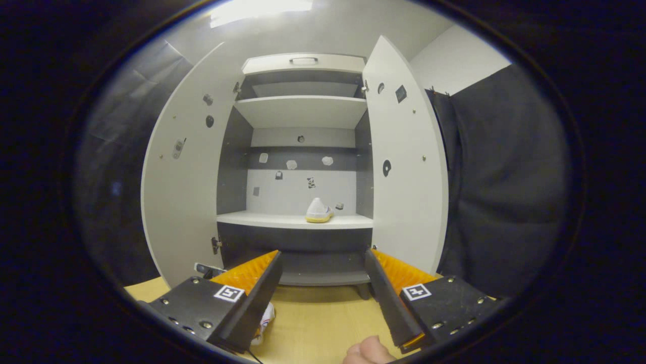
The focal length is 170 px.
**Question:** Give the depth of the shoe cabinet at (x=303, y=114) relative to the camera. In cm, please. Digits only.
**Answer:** 60.1

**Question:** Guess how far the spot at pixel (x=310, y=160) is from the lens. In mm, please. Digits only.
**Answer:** 738

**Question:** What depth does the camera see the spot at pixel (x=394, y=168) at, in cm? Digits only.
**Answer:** 32.5

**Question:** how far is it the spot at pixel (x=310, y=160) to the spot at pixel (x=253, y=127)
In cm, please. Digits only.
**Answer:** 35.0

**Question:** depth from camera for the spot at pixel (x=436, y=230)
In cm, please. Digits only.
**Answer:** 18.4

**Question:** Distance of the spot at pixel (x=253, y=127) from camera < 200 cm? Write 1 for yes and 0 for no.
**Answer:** 1

